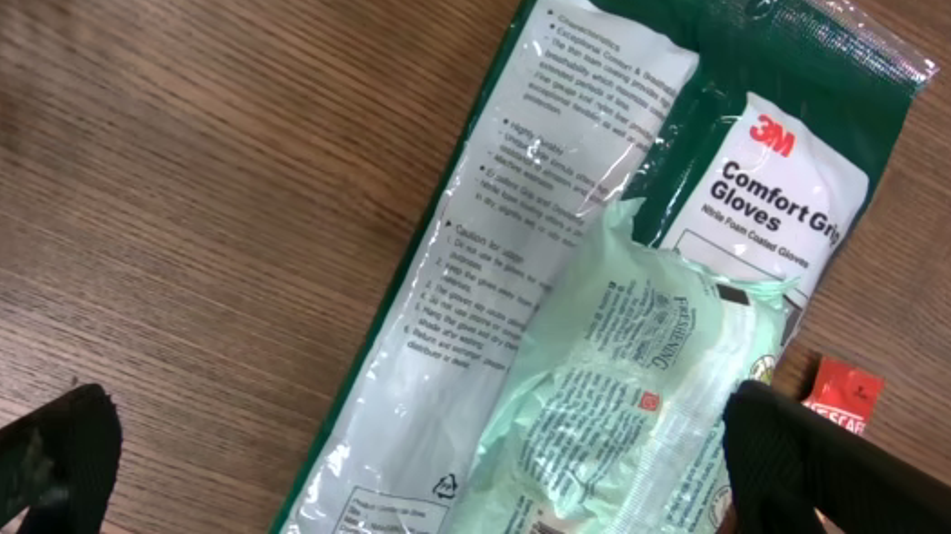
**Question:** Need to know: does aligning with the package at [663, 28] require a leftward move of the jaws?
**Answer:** No

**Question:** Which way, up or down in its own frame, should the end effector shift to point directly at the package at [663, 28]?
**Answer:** Up

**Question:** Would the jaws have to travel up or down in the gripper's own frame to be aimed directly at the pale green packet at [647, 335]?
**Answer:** Down

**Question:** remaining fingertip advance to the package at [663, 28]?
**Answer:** Roughly 4.6 in

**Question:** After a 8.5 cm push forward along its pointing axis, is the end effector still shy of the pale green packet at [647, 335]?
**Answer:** No

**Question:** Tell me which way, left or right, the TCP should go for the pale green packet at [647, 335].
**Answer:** Right

